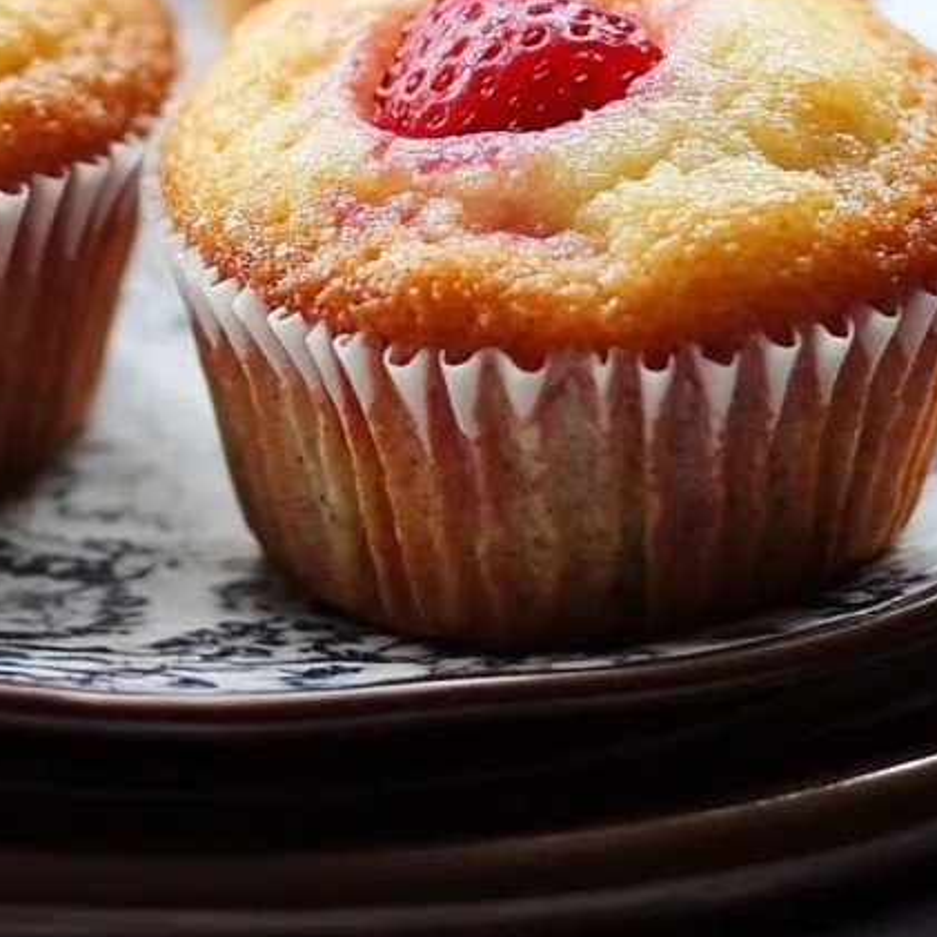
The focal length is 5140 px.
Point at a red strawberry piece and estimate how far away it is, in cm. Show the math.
Position in the image: (510, 58)
Opposite edges: (377, 83), (651, 36)
Span in the image = √((651 - 377)² + (83 - 36)²) = 278 px
True span ≈ 2.3 cm
Distance from the camera = focal length × true span / span in the image = 5140 × 2.3 / 278 = 42.5 cm
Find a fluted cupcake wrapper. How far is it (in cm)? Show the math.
Position in the image: (575, 461)
Opposite edges: (228, 461), (931, 455)
Span in the image = √((931 - 228)² + (461 - 455)²) = 703 px
True span ≈ 5.9 cm
Distance from the camera = focal length × true span / span in the image = 5140 × 5.9 / 703 = 43.1 cm
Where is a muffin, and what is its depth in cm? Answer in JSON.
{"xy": [575, 279], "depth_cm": 42.1}
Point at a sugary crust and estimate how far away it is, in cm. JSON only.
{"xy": [613, 192], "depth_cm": 42.5}
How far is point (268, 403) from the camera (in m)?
0.441
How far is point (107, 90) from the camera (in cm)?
46.4
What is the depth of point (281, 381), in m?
0.438
